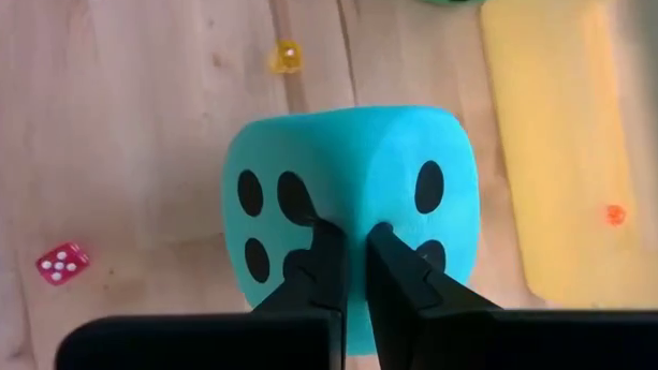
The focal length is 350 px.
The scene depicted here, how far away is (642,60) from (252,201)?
1.417ft

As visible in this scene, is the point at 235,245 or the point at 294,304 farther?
the point at 235,245

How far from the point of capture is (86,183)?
0.160 meters

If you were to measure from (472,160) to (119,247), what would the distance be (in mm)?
163

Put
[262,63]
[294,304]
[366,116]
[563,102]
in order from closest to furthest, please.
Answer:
[294,304] → [366,116] → [262,63] → [563,102]

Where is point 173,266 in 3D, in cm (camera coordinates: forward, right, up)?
(17.4, -7.8, -4.1)

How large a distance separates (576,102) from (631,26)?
0.122m

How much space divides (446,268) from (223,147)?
125 millimetres

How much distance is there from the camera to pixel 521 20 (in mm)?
284

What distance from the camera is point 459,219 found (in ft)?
0.444

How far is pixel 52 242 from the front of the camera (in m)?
0.154

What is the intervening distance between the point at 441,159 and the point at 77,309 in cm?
17.1

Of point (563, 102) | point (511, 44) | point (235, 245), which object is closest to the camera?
point (235, 245)

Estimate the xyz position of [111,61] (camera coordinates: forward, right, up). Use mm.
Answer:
(165, -104, 59)

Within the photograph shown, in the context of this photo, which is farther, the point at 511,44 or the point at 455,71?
the point at 511,44

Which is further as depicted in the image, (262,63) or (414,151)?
(262,63)

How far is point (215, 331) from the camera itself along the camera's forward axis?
0.119 ft

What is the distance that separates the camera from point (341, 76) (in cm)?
21.6

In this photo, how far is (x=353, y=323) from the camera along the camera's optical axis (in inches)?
3.74

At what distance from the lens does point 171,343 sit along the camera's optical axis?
3.7 centimetres

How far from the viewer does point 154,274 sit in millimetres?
170

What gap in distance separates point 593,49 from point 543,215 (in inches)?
6.70

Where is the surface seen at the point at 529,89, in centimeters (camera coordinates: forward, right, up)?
(28.6, 16.5, 7.9)
